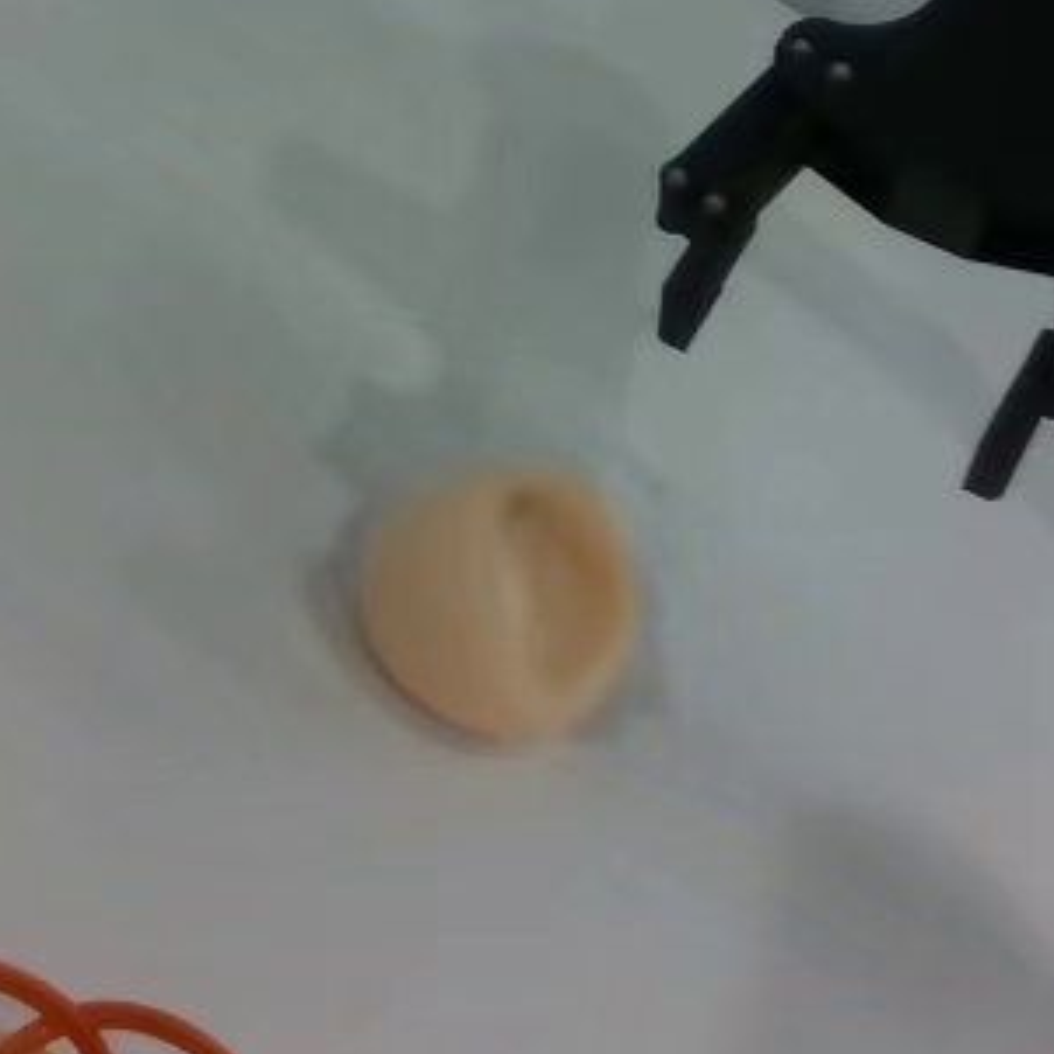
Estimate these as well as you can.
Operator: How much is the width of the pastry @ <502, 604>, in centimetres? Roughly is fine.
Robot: 6 cm
